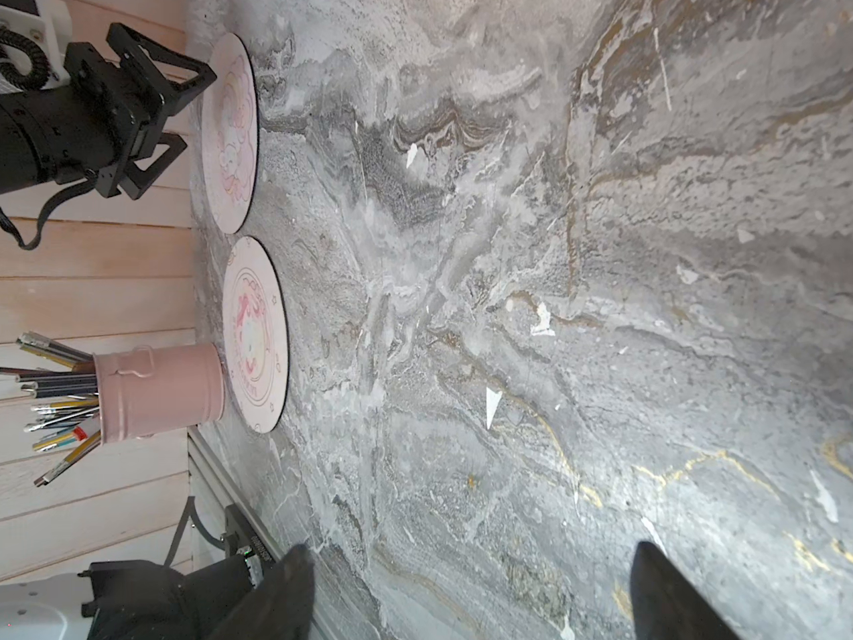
left or right of the jaws: the coaster at 253,297 -> left
Find the depth of the coaster at 253,297. I need it in millimeters. -> 442
